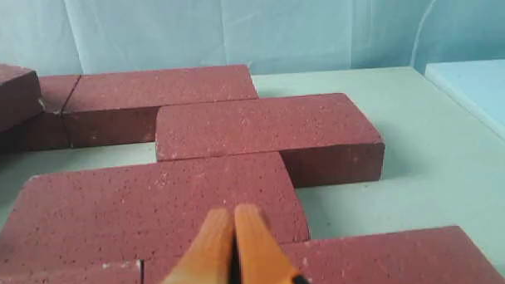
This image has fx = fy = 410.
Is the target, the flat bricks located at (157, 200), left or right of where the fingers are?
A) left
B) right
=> A)
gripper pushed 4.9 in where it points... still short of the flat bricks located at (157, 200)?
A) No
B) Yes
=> B)
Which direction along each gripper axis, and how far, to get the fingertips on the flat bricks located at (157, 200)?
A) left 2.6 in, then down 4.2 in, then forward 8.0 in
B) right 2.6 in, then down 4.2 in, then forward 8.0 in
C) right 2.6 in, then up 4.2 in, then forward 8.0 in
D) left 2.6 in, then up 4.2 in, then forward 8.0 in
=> A)
